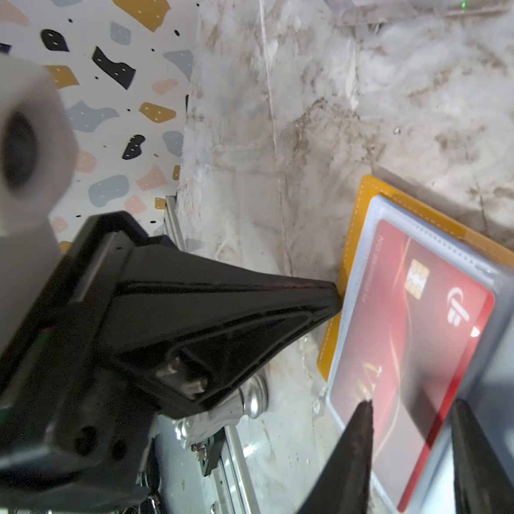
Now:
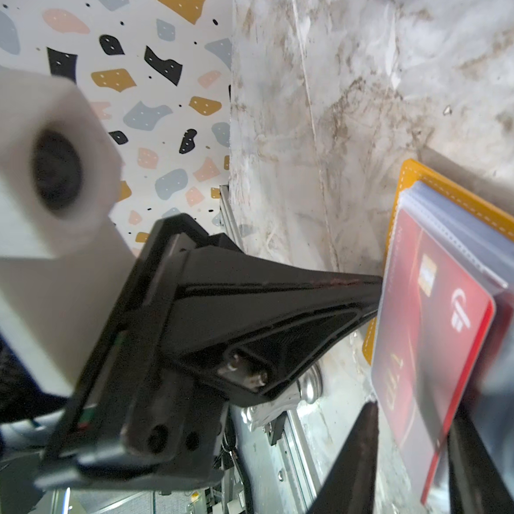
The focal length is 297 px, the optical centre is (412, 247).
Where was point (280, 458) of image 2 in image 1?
[214, 490]
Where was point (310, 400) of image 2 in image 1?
[253, 415]
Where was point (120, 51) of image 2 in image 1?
[64, 48]
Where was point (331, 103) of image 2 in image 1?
[294, 119]
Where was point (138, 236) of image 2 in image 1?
[61, 243]
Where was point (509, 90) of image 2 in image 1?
[445, 117]
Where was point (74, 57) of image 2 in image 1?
[7, 47]
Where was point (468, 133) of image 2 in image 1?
[413, 149]
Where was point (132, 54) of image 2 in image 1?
[78, 52]
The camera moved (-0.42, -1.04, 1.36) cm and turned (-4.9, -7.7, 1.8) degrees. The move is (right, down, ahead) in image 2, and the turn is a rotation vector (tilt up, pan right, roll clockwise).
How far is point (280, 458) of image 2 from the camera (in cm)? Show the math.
Same point in image 1: (214, 490)
Lens distortion: small, but non-square pixels can throw off triangulation
Estimated depth ~ 32.4 cm
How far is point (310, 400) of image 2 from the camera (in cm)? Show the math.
Same point in image 1: (253, 415)
Lens distortion: small, but non-square pixels can throw off triangulation
Estimated depth ~ 22.2 cm
